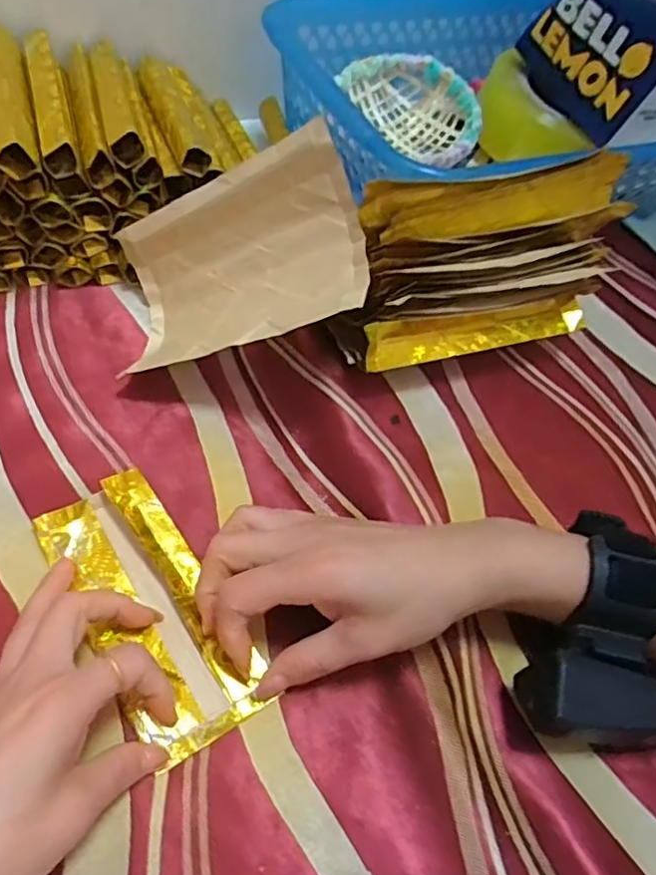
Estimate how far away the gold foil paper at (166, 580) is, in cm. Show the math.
Opposite edges: (73, 502), (226, 734)
Real span ≈ 13.9 cm
Span in pixels = sqrt((226 - 73)^2 + (734 - 502)^2) = 278 px
Focal length ≈ 610 px
Distance = focal length * real span / span in pixels = 610 * 13.9 / 278 = 30.5 cm
